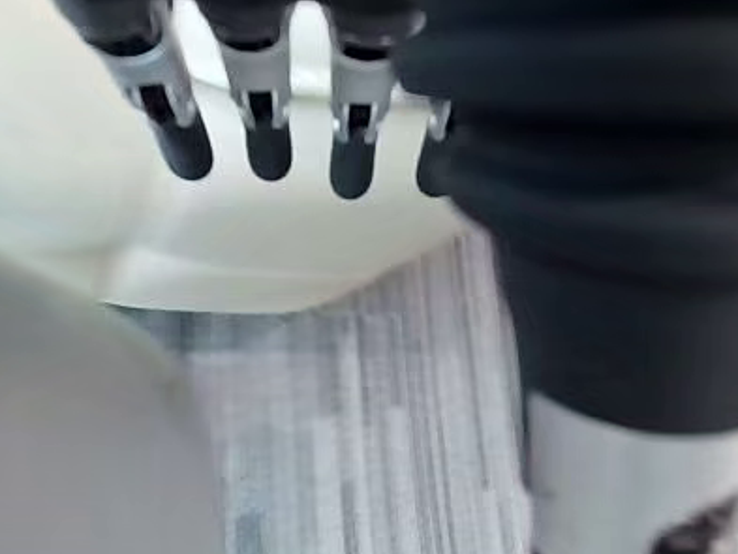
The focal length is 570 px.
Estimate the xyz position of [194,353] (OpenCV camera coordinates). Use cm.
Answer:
(-19.7, 8.7, 62.8)

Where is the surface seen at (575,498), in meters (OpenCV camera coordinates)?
(0.024, 0.026, 0.066)

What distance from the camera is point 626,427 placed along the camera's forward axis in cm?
6.1

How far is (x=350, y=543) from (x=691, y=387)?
2.185 feet

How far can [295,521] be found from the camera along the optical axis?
62.6 centimetres

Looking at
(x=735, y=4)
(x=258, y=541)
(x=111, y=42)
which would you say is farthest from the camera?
(x=258, y=541)

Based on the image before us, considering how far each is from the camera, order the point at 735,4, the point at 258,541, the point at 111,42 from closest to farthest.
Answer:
1. the point at 735,4
2. the point at 111,42
3. the point at 258,541

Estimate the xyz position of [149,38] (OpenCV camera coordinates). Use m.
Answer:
(-0.038, -0.041, 0.100)

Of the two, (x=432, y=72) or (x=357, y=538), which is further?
(x=357, y=538)

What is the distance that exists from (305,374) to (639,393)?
0.642 m

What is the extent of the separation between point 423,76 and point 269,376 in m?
0.626

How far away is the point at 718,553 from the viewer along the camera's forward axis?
0.067 metres

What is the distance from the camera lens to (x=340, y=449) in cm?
67.7

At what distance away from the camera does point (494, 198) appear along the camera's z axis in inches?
2.35

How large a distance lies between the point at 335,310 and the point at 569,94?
682 millimetres

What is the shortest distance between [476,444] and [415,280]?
24.0cm

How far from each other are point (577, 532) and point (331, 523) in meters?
0.637

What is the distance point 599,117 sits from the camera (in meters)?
0.051

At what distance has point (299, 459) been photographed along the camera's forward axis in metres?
0.648

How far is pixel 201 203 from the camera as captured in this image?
410mm

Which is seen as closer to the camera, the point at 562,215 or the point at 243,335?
the point at 562,215

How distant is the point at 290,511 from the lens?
24.61 inches

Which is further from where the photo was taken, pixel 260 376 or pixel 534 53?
pixel 260 376
